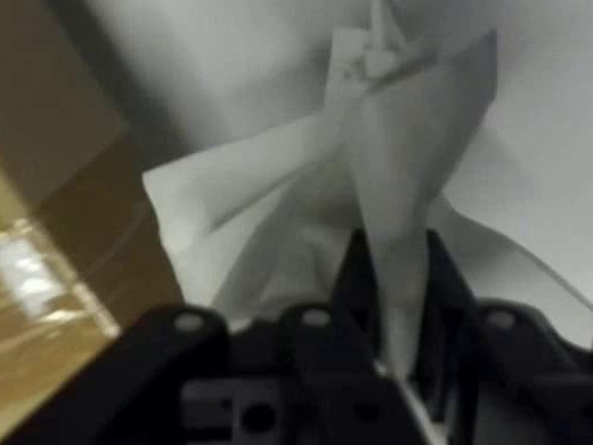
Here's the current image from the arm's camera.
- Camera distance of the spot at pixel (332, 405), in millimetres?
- Close to 98 mm.
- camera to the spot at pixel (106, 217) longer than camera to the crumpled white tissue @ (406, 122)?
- yes
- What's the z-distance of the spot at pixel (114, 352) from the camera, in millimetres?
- 115 mm or so.
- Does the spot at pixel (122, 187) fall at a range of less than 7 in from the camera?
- no
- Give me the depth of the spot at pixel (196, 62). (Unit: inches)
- Looks like 10.0 in.
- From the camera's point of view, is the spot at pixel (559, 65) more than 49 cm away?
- no
